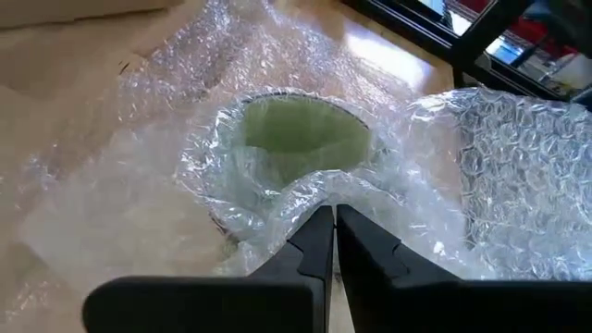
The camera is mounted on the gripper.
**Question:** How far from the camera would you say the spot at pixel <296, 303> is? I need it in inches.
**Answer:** The camera is 1.4 inches from the spot at pixel <296, 303>.

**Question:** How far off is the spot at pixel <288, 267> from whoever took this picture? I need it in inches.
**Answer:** Roughly 2.5 inches.

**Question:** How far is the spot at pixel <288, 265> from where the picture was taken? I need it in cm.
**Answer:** 6.4 centimetres, roughly.

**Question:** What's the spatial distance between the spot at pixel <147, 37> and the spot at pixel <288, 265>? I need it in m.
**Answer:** It comes to 0.277 metres.

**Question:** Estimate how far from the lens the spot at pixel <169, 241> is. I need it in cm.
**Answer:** The spot at pixel <169, 241> sits about 18.3 centimetres away.

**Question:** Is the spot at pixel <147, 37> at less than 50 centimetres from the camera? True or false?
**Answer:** True.

